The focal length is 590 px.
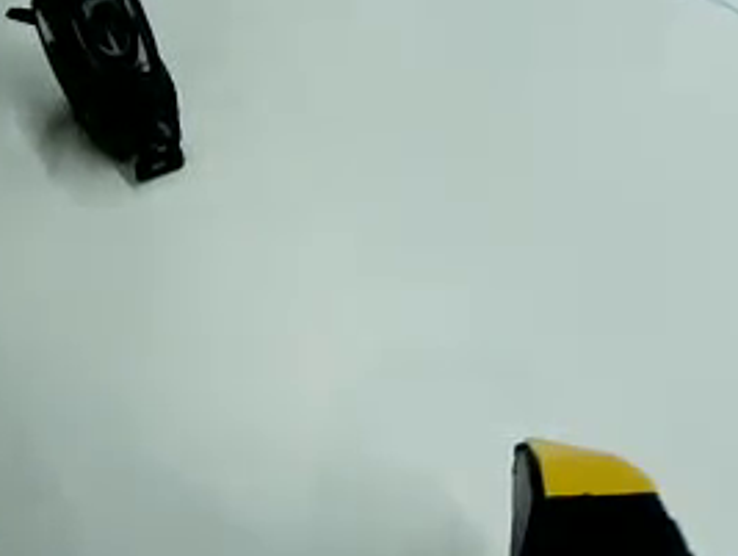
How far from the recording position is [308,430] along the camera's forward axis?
17.4 centimetres

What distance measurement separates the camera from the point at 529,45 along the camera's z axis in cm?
31.5

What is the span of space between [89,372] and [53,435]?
2.7 centimetres

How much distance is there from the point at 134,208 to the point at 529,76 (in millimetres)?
213

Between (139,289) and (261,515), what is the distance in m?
0.099

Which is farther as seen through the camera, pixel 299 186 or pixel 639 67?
pixel 639 67

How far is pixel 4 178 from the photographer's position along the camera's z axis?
24.5 centimetres

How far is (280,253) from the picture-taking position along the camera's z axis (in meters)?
0.218

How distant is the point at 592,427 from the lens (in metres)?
0.173

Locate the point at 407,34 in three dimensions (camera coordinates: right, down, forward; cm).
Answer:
(2.7, -14.0, 32.3)

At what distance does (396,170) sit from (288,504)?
146mm

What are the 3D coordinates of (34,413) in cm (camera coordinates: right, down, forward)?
(-10.8, 5.0, 17.0)

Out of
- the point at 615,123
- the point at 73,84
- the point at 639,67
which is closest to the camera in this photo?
the point at 73,84

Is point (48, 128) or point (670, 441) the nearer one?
point (670, 441)

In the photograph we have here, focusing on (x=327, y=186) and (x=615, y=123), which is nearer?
(x=327, y=186)

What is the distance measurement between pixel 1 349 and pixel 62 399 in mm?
36

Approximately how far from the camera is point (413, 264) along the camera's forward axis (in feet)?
0.705

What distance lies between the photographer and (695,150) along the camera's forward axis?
0.257m

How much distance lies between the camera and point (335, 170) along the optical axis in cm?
24.8

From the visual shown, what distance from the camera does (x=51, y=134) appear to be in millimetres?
269

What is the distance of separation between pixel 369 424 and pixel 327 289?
5.4cm

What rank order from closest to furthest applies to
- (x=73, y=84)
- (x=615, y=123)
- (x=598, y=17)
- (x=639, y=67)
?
(x=73, y=84), (x=615, y=123), (x=639, y=67), (x=598, y=17)

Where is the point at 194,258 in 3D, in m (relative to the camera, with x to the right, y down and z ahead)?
(-0.066, -0.007, 0.216)
